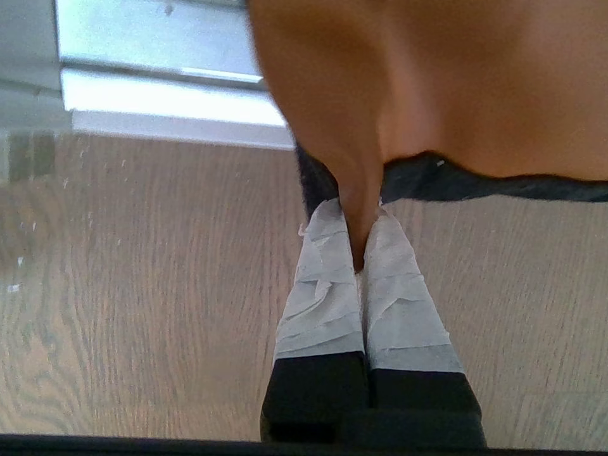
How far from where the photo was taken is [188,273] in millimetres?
318

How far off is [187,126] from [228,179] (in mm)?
74

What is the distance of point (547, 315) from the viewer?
0.377 metres

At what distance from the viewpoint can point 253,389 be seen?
35.1cm

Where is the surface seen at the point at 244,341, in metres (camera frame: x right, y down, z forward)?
(-0.049, 0.094, 0.339)

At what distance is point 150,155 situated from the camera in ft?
0.964

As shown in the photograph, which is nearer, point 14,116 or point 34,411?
point 14,116

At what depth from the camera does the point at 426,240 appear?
34.1cm

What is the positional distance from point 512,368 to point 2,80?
1.433 feet

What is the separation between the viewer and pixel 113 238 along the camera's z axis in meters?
0.304

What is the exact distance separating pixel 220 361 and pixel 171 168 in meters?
0.162

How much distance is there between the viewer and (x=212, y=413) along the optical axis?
0.351m

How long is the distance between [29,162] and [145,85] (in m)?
0.096

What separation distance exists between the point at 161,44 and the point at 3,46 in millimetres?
70

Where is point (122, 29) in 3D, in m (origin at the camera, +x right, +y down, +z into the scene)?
(-0.093, -0.102, 0.212)

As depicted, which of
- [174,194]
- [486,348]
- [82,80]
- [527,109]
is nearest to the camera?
[527,109]

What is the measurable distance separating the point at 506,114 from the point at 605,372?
0.378 metres

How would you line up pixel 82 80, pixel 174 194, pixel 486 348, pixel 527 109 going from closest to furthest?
pixel 527 109 < pixel 82 80 < pixel 174 194 < pixel 486 348

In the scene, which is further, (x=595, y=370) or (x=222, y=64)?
(x=595, y=370)

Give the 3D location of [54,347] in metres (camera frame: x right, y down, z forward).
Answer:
(-0.193, 0.092, 0.316)

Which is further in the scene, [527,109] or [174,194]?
[174,194]

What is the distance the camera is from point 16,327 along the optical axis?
0.308 metres

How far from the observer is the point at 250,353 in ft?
1.122
